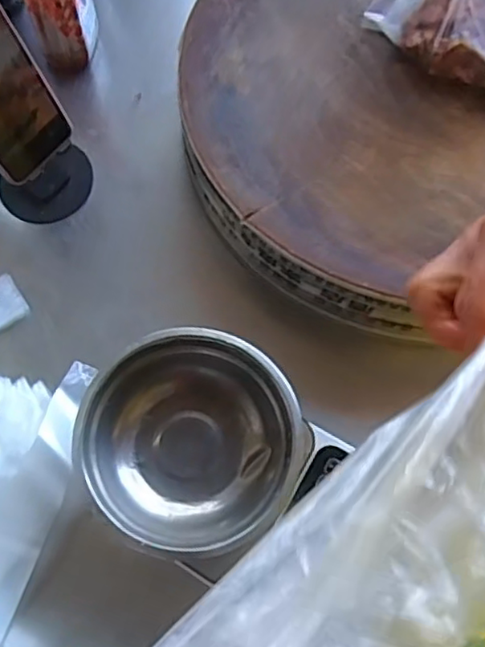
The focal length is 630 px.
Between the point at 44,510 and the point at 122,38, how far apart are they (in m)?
0.507

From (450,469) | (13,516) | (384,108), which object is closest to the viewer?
(450,469)

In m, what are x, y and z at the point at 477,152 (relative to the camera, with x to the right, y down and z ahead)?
(0.191, -0.142, 0.537)

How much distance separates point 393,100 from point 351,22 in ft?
0.314

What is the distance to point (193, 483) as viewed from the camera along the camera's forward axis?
18.80 inches

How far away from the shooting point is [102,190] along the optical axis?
598 mm

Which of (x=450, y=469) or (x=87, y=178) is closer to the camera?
(x=450, y=469)

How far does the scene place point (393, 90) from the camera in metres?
0.562

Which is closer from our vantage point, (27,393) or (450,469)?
(450,469)

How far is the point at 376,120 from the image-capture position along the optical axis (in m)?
0.550

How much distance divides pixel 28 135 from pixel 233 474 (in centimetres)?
32.7

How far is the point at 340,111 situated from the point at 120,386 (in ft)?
0.998

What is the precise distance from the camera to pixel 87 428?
0.457 m

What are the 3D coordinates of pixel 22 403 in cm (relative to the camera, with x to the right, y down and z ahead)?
(-18.6, 6.7, 50.9)

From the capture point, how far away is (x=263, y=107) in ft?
1.795

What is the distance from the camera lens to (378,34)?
0.580 m

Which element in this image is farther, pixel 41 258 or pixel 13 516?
pixel 41 258

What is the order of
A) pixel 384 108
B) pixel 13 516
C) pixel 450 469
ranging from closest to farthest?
pixel 450 469
pixel 13 516
pixel 384 108

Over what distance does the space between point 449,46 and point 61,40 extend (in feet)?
1.194

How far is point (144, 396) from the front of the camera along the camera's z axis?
0.483 m

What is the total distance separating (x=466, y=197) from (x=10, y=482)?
1.408ft

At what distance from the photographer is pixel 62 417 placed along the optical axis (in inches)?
19.64

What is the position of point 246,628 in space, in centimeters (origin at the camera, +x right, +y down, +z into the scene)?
(0.0, 11.6, 24.1)
